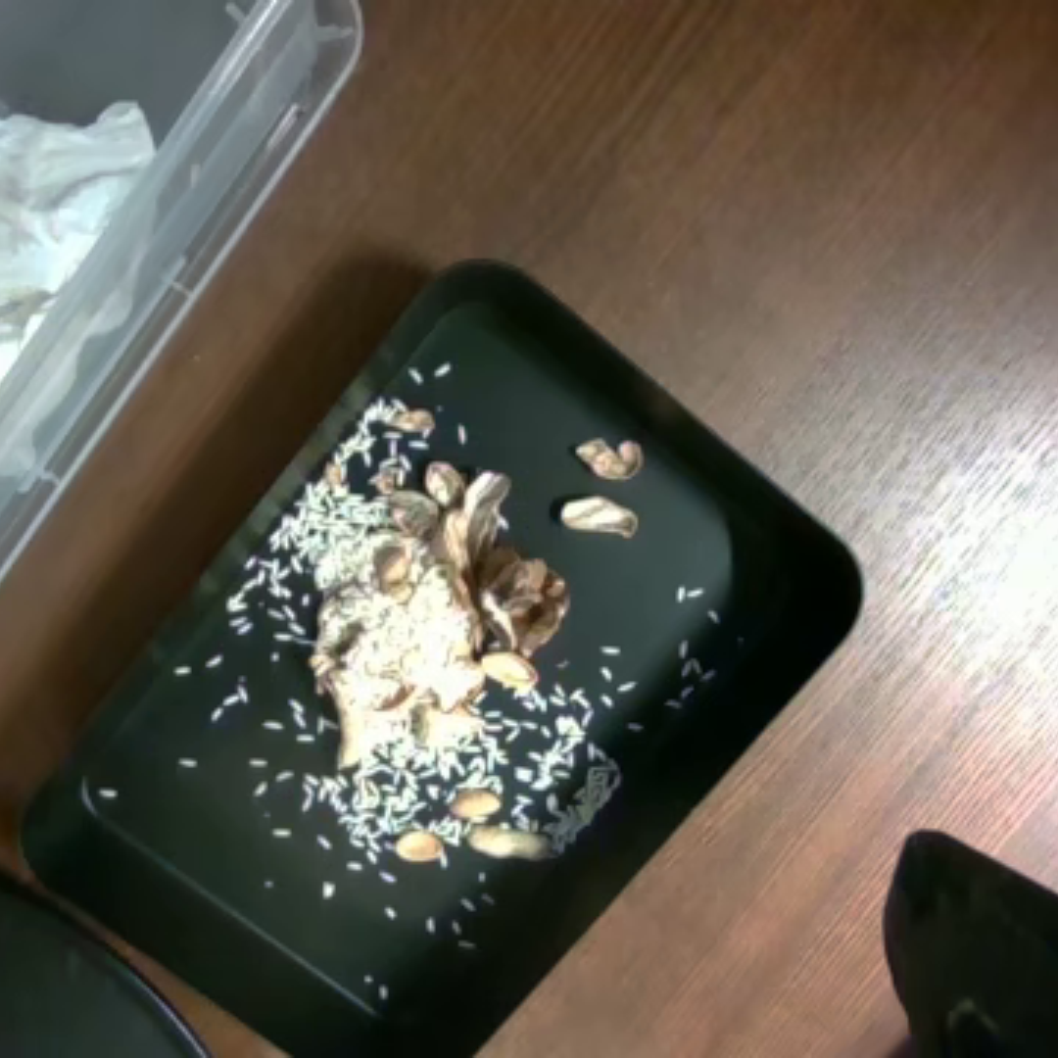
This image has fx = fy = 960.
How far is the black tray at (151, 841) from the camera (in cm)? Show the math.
Real span ≈ 27.9 cm
Opposite edges: (217, 1001), (678, 406)
Span in the image = √((678 - 217)² + (1001 - 406)²) = 753 px
Depth = focal length · real span / span in the image = 960 · 27.9 / 753 = 35.6 cm
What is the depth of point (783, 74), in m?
0.34
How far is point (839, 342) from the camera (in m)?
0.35
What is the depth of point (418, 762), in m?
0.37
